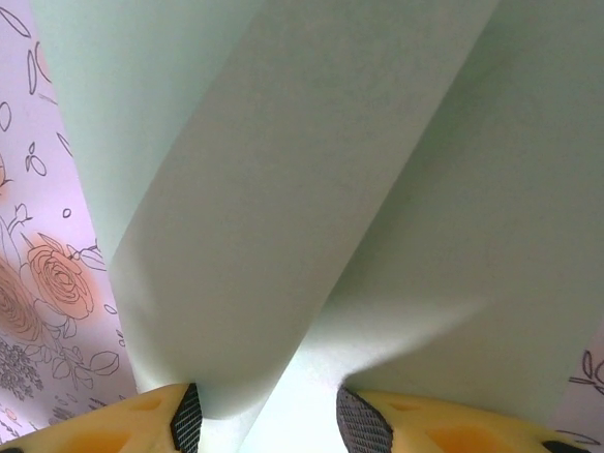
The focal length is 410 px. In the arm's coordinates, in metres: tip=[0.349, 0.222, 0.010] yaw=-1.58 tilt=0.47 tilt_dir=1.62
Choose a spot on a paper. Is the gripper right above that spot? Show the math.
Paper: at (35, 357)
Where the gripper would land: (288, 387)
Gap right in the picture ≈ -0.109 m
Gap up in the picture ≈ -0.034 m, ignoring height (the point only appears above the landing spot because of the viewpoint)
Picture right, in the arm's axes = (cos(yaw), sin(yaw)) = (cos(-1.58), sin(-1.58)) = (-0.009, -1.000)
Picture up, in the arm's axes = (-sin(yaw), cos(yaw)) = (1.000, -0.009)
Move = gap right × picture right + gap up × picture up = -0.109 × (-0.009, -1.000) + (-0.034) × (1.000, -0.009) = (-0.033, 0.109) m
Goal = tip + move = (0.349, 0.222) + (-0.033, 0.109) = (0.316, 0.331) m
Length of the move = √((-0.033)² + 0.109²) = 0.114 m
Lined up (within 0.02 m)? 0.114 ≥ 0.02, so no
